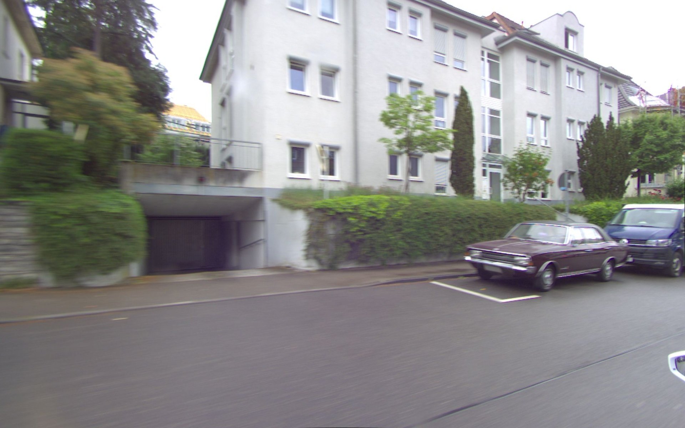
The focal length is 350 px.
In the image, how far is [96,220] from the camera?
653 cm

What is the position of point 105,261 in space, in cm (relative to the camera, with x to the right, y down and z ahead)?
(-452, 81, 664)

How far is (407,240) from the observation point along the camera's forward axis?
1001cm

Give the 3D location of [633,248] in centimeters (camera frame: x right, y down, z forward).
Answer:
(811, 86, 987)

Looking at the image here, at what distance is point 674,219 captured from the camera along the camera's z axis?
992cm

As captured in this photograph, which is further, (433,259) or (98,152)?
(433,259)

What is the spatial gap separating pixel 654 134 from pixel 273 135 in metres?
17.7

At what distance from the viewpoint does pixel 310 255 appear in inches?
352

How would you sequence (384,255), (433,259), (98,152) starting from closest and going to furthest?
(98,152)
(384,255)
(433,259)

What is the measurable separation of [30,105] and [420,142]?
17.2m

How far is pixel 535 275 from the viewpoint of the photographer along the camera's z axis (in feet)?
23.7

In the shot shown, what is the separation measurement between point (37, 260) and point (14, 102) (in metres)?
14.0

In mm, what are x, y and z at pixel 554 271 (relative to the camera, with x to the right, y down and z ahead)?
(4525, 1140, 7605)

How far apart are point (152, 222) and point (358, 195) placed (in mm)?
12016

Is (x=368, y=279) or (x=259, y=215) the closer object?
(x=368, y=279)

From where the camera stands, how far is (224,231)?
58.5 feet

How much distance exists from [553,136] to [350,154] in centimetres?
1352

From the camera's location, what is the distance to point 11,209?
19.6ft

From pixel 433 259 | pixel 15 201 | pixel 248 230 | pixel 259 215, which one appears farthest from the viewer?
pixel 248 230

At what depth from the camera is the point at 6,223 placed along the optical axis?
5.98 meters

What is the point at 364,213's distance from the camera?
9.26 meters

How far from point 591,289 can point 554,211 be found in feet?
32.8

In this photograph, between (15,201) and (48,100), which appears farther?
(48,100)
